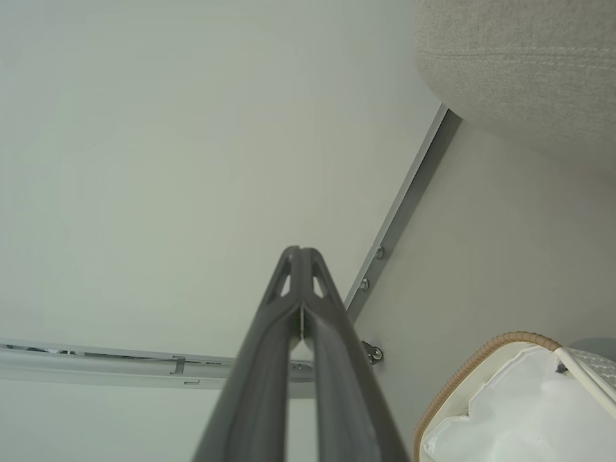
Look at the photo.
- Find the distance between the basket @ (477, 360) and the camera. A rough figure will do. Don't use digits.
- forty-one centimetres
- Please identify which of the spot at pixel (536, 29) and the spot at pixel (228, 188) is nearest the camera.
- the spot at pixel (536, 29)
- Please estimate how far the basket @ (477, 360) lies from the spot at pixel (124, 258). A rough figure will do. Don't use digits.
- sixty-nine centimetres
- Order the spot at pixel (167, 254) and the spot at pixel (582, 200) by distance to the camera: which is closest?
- the spot at pixel (582, 200)
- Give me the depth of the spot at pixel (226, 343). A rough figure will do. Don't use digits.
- eighty-nine centimetres
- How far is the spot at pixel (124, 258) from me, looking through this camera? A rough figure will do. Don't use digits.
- sixty-nine centimetres
